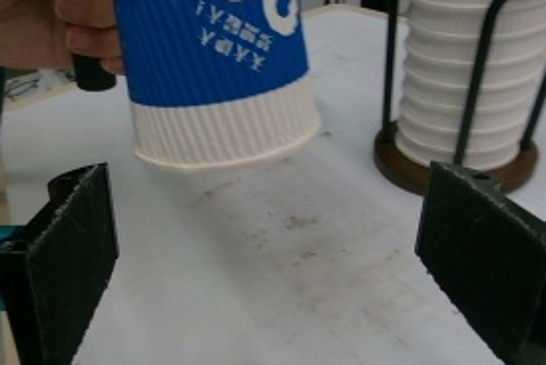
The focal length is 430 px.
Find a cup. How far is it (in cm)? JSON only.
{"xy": [210, 28], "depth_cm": 12.7}
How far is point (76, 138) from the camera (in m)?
0.43
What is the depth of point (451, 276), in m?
0.10
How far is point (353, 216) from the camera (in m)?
0.28
